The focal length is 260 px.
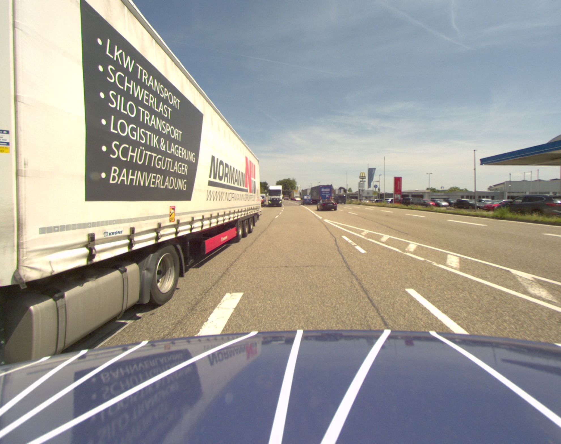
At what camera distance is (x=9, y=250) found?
2.02 meters

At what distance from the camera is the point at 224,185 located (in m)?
7.06

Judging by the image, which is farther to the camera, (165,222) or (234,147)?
(234,147)

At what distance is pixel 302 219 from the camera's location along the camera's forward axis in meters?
18.4

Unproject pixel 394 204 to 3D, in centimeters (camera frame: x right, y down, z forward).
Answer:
(1484, -226, 3231)

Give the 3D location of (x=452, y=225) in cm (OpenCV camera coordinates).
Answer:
(843, 19, 1209)

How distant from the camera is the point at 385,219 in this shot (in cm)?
1642

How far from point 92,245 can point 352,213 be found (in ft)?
72.9

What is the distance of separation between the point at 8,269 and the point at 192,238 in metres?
3.16

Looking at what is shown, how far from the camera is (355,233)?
1108 centimetres

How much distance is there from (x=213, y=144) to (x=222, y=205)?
1.60 metres

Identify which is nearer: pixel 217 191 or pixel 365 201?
pixel 217 191

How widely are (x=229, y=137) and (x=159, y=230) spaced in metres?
4.94

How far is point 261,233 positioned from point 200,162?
7.95m

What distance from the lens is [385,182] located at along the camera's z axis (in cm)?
3930

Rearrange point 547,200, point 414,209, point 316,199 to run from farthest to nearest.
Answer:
point 316,199, point 414,209, point 547,200

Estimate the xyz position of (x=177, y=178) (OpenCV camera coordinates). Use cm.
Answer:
(-168, -73, 435)

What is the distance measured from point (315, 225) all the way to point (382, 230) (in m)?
4.11

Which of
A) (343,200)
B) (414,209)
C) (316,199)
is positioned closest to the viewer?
(414,209)

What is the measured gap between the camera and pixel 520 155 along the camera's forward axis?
1991cm

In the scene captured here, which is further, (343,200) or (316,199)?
(316,199)

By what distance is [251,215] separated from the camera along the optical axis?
11.9m

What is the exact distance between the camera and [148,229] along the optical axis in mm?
3735
